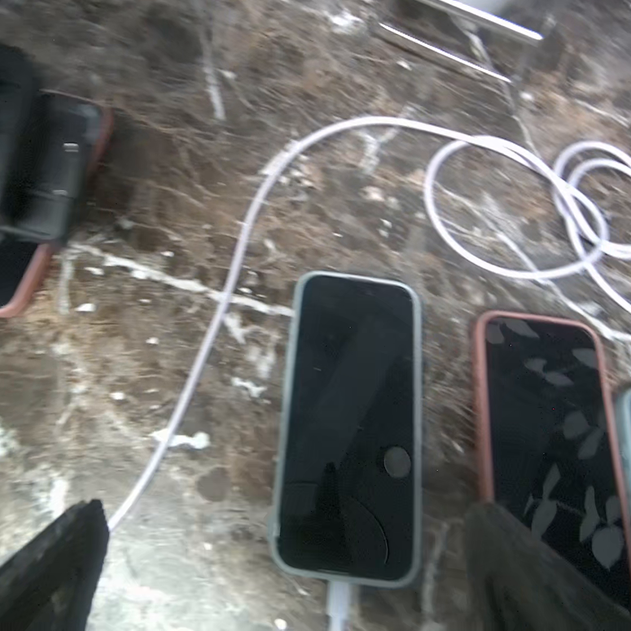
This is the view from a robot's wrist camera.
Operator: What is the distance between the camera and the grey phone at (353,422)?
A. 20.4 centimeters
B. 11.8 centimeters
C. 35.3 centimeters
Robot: A. 20.4 centimeters
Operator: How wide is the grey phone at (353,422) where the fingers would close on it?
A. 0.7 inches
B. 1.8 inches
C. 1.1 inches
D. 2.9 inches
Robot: D. 2.9 inches
